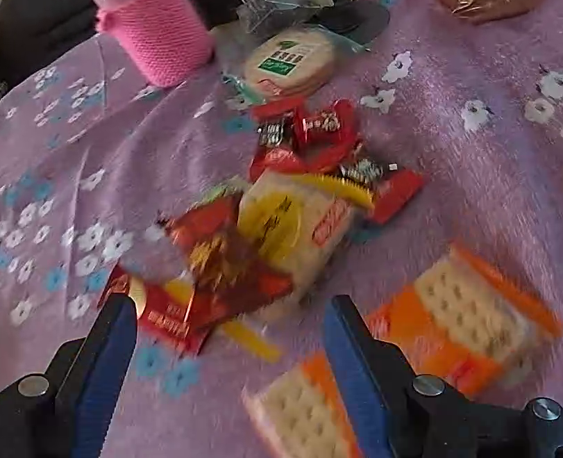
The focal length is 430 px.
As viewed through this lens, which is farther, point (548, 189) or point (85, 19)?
point (85, 19)

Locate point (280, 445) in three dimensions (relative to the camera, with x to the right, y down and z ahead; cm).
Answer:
(0.2, 9.0, 16.3)

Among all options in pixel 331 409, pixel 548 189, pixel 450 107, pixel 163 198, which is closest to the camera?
pixel 331 409

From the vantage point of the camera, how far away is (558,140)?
0.198 meters

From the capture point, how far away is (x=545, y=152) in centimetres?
19.8

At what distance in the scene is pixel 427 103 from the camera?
0.248 meters

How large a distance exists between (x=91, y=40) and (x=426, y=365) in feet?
2.149

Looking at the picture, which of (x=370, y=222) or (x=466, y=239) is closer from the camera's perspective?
(x=466, y=239)

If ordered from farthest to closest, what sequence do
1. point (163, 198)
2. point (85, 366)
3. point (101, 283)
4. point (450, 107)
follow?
point (163, 198)
point (101, 283)
point (450, 107)
point (85, 366)

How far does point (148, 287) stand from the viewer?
0.806 feet

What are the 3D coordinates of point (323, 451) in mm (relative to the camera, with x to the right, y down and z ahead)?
(19, 88, 154)

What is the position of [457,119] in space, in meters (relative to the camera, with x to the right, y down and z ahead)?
(0.103, -0.060, 0.227)

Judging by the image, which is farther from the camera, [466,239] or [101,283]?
[101,283]

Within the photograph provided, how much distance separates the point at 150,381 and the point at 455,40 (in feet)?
0.966

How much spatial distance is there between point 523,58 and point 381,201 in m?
0.145

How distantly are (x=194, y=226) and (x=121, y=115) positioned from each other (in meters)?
0.245

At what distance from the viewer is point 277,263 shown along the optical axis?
0.695 feet

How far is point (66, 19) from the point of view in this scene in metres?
1.297

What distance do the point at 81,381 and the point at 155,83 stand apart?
0.382 metres

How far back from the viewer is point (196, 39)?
37.3 centimetres

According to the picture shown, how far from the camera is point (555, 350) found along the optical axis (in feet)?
0.480

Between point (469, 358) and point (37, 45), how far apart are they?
1.737m

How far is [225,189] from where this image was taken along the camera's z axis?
0.905 ft
